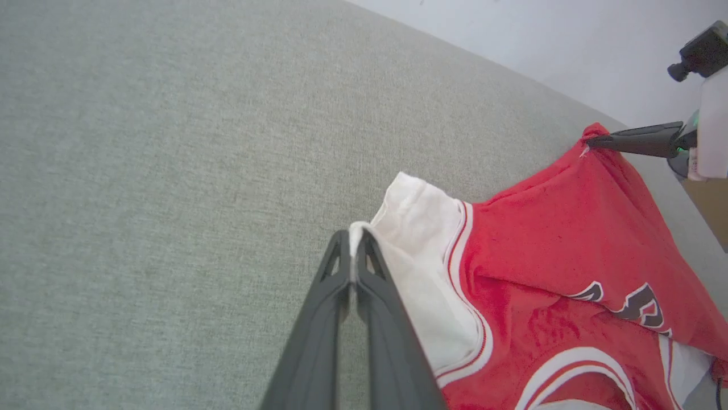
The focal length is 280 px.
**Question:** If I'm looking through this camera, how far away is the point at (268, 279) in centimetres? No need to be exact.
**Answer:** 16

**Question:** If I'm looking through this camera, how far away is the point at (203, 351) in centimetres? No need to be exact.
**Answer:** 14

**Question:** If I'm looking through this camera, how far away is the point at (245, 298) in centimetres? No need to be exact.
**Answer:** 15

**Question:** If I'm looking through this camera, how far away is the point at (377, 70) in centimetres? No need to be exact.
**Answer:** 28

